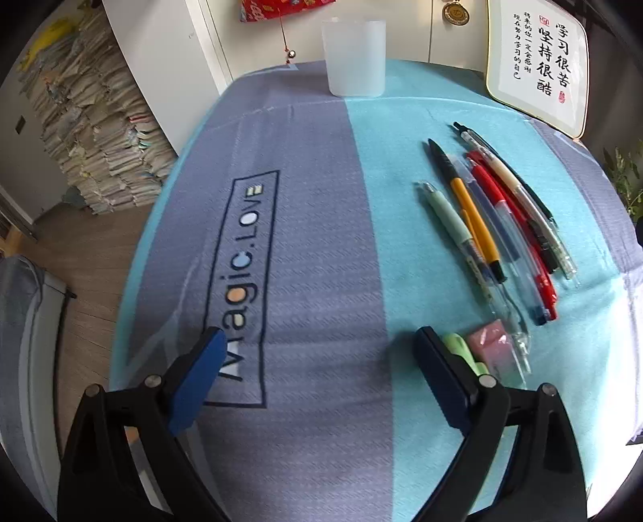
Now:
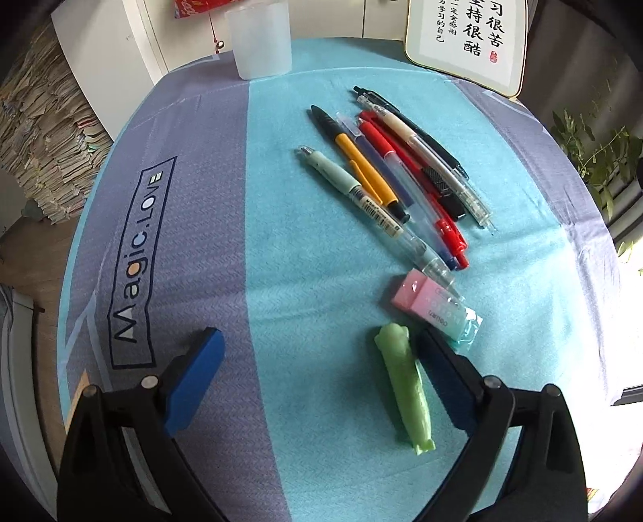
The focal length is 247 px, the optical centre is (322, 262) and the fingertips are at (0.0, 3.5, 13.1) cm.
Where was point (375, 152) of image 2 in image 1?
[487, 200]
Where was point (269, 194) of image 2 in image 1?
[399, 231]
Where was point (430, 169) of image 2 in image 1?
[533, 222]
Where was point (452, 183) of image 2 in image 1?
[549, 237]
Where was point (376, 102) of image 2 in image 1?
[479, 143]
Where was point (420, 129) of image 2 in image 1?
[520, 177]
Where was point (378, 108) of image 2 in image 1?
[484, 150]
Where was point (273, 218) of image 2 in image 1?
[408, 257]
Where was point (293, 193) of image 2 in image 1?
[423, 233]
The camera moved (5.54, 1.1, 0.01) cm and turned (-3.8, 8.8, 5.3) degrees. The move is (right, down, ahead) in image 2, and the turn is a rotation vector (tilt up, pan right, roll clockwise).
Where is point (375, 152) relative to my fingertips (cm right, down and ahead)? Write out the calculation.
Same point in image 1: (487, 200)
Lens distortion: too large to triangulate
Depth by eye ~ 15.6 cm
Right of the camera ~ 3.6 cm
Down from the camera ~ -7.6 cm
Offset = (right, down, depth) - fingertips = (3.6, -7.6, 15.6) - (0.0, 3.5, 13.1) = (3.6, -11.1, 2.5) cm
Is that point where the fingertips would close? no
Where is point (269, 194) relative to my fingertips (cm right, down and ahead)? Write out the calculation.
Same point in image 1: (399, 231)
Lens distortion: small
Without the rotation = (399, 231) rotated by (3.8, -8.8, -5.3) degrees = (356, 210)
Parallax in x = 356 - 269 = 87 px
Pixels from centre = 356 - 322 = 34 px
Depth = (focal length * move right - pixels from centre * move ahead) / parallax = (247 * 5.54 - 34 * 0.01) / 87 = (1368.38 - 0.34) / 87 = 1368.04 / 87 = 15.7 cm
Right of the camera ~ -3.5 cm
Down from the camera ~ -4.5 cm
Offset = (right, down, depth) - fingertips = (-3.5, -4.5, 15.7) - (0.0, 3.5, 13.1) = (-3.5, -8.0, 2.6) cm
Is that point where the fingertips would close? no
